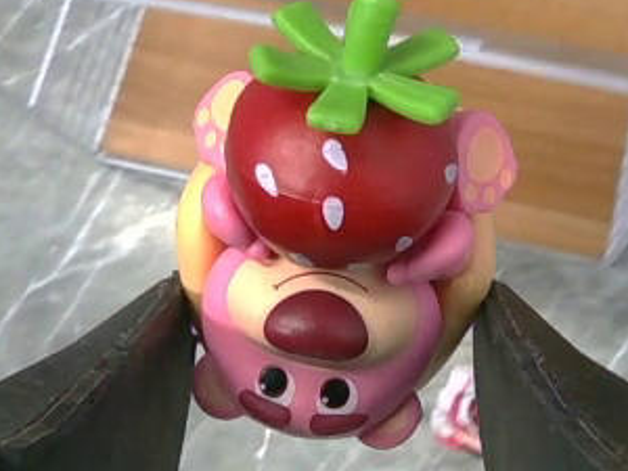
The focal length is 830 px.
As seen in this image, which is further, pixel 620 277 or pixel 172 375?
pixel 620 277

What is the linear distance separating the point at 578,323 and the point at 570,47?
10.18 inches

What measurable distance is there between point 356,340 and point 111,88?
1.385ft

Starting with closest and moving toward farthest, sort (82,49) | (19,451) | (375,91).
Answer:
(19,451) → (375,91) → (82,49)

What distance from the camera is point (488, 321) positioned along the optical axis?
0.127 metres

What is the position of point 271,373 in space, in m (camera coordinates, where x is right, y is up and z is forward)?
(-0.007, -0.021, 0.130)

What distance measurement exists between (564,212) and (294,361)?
1.083 ft

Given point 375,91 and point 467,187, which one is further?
point 467,187

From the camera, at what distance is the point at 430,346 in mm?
129

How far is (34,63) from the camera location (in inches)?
20.52

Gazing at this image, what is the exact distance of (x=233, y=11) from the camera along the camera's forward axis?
231 millimetres

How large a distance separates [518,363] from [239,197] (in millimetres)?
45

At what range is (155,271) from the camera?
0.481 meters

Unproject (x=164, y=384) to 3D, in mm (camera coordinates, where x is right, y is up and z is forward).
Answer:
(-23, -22, 127)

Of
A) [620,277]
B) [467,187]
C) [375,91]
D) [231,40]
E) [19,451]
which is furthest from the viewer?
[231,40]

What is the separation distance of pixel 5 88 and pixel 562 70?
1.289ft

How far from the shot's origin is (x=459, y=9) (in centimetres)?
20.7

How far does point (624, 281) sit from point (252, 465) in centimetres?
22.2

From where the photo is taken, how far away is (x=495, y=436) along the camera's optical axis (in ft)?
0.401

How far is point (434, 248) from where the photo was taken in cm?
12.4

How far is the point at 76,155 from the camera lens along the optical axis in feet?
1.654

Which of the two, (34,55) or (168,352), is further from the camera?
(34,55)

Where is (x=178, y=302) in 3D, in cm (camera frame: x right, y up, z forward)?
(-2.2, -1.1, 13.6)
